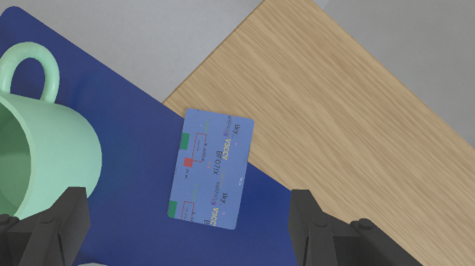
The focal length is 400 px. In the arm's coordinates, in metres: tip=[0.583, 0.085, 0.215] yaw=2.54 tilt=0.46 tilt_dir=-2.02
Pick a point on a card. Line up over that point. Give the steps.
Card: at (210, 168)
Going straight down, the gripper lands at: (215, 178)
Error right in the picture: about -0.004 m
Error up in the picture: about 0.007 m
Picture right, in the arm's axes = (cos(yaw), sin(yaw)) = (cos(2.54), sin(2.54)) = (-0.824, 0.566)
Picture up, in the arm's axes = (-sin(yaw), cos(yaw)) = (-0.566, -0.824)
Move = error right * picture right + error up * picture up = -0.004 * (-0.824, 0.566) + 0.007 * (-0.566, -0.824) = (-0.001, -0.008) m
New position = tip + move = (0.583, 0.085) + (-0.001, -0.008) = (0.582, 0.077) m
Distance to move = sqrt((-0.001)^2 + (-0.008)^2) = 0.008 m
Lined up before the move (within 0.02 m)? 0.008 < 0.02, so yes
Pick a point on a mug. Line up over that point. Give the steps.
Mug: at (1, 149)
Going straight down, the gripper lands at: (215, 178)
Error right in the picture: about -0.172 m
Error up in the picture: about 0.020 m
Picture right, in the arm's axes = (cos(yaw), sin(yaw)) = (cos(2.54), sin(2.54)) = (-0.824, 0.566)
Picture up, in the arm's axes = (-sin(yaw), cos(yaw)) = (-0.566, -0.824)
Move = error right * picture right + error up * picture up = -0.172 * (-0.824, 0.566) + 0.020 * (-0.566, -0.824) = (0.130, -0.114) m
New position = tip + move = (0.583, 0.085) + (0.130, -0.114) = (0.713, -0.029) m
Distance to move = sqrt(0.130^2 + (-0.114)^2) = 0.173 m
Lined up before the move (within 0.02 m)? 0.173 >= 0.02, so no
